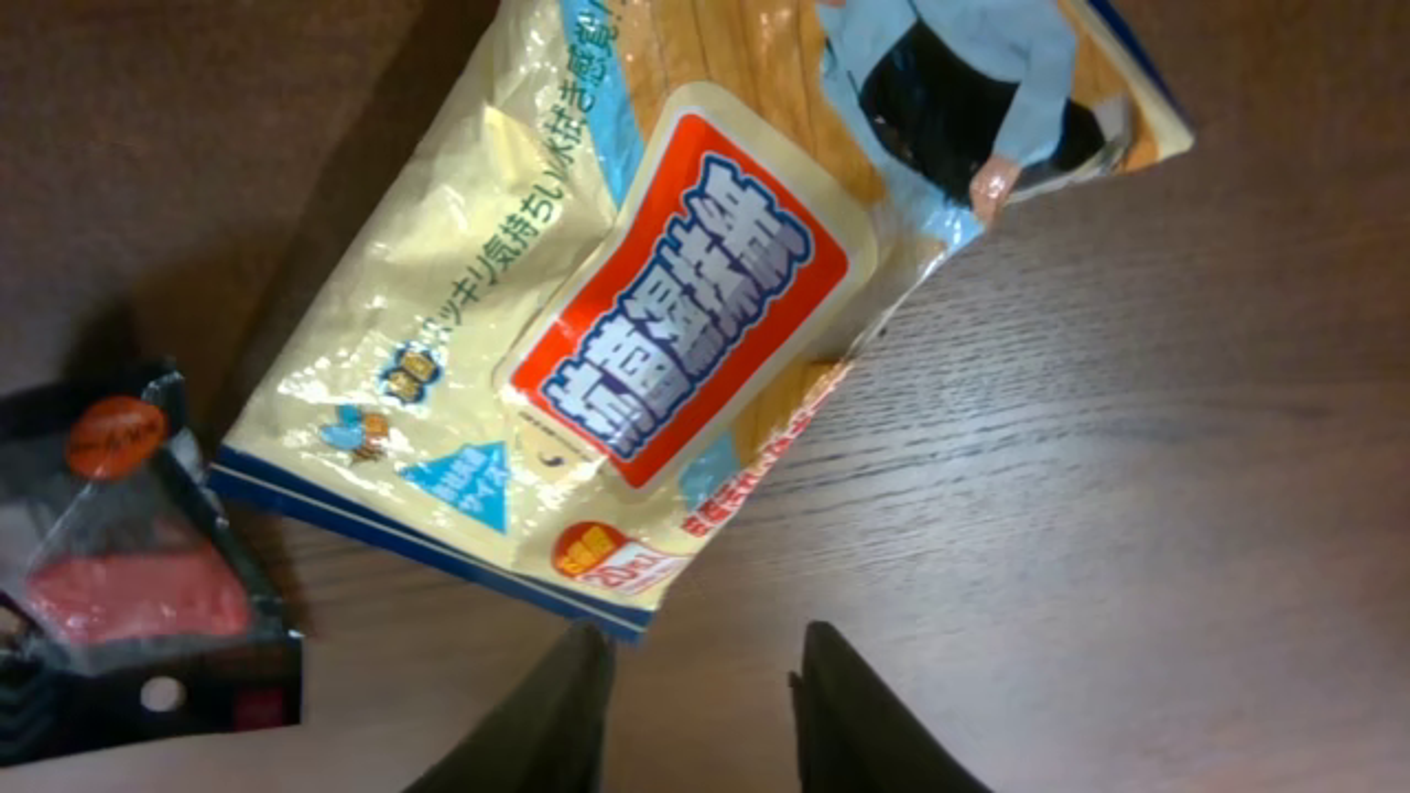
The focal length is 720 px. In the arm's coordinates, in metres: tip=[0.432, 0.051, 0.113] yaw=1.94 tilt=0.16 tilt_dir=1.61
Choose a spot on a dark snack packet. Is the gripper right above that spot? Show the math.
Dark snack packet: pixel (148, 639)
Where the gripper would land: (649, 386)
Gap right in the image ≈ -0.146 m
Gap up in the image ≈ -0.082 m
Image right, in the arm's axes = (cos(yaw), sin(yaw)) = (cos(1.94), sin(1.94)) = (-0.361, 0.933)
Image up, in the arm's axes = (-sin(yaw), cos(yaw)) = (-0.933, -0.361)
Move = gap right × image right + gap up × image up = -0.146 × (-0.361, 0.933) + (-0.082) × (-0.933, -0.361) = (0.129, -0.107) m
New position = tip + move = (0.432, 0.051) + (0.129, -0.107) = (0.561, -0.056) m
Distance to move = √(0.129² + (-0.107)²) = 0.168 m
Lined up (within 0.02 m)? 0.168 ≥ 0.02, so no
